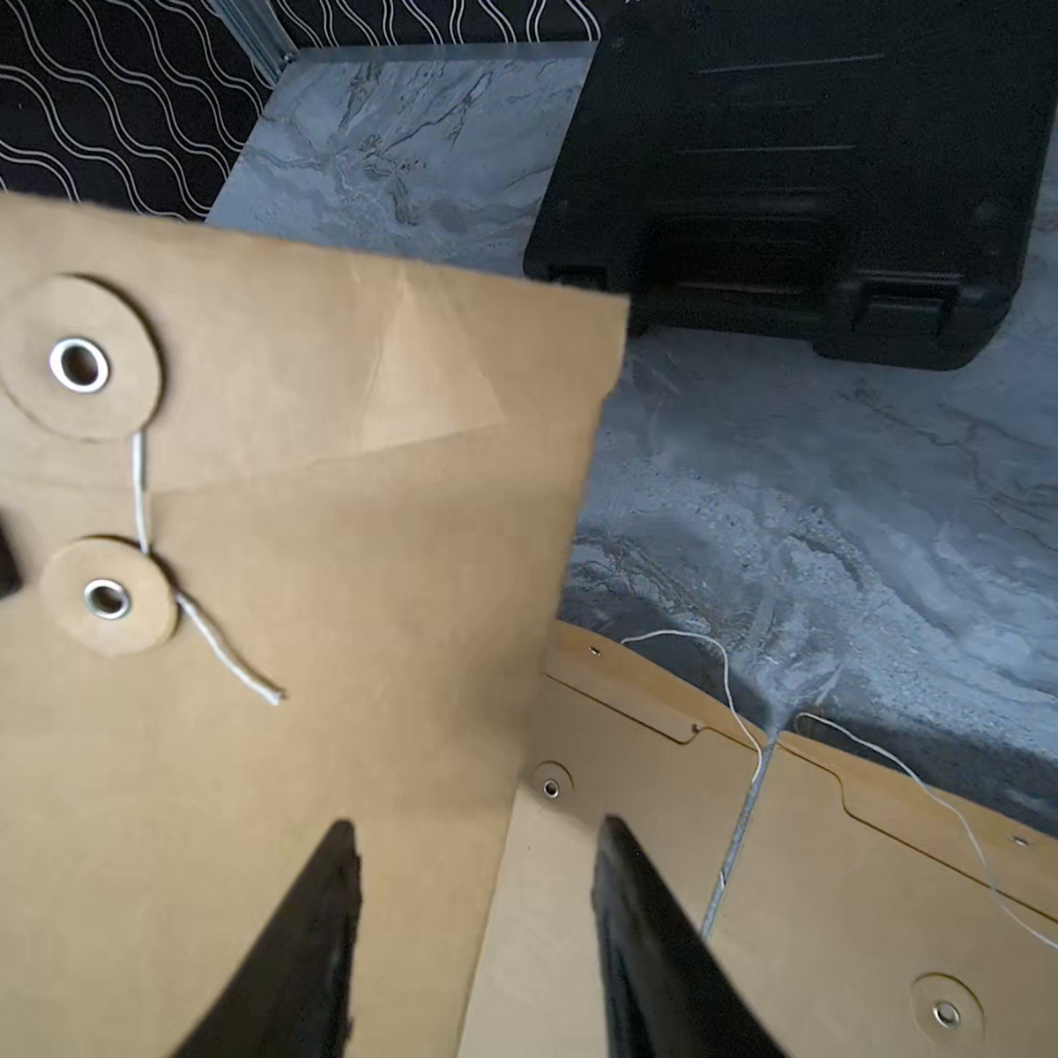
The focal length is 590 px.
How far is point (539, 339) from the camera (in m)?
0.100
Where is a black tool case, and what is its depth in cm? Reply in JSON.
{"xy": [795, 178], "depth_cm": 29.5}
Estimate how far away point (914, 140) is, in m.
0.276
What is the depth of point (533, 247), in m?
0.348
